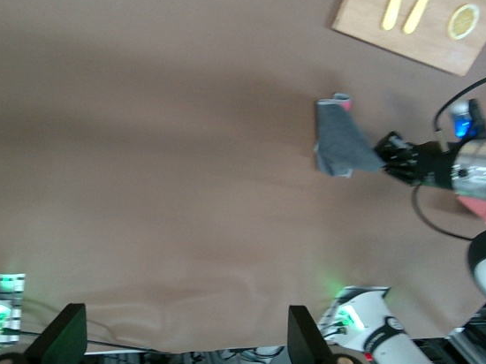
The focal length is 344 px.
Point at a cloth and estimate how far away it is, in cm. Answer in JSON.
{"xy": [340, 140], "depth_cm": 65.1}
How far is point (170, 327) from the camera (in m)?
0.873
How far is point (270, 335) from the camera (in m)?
1.024
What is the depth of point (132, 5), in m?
0.476
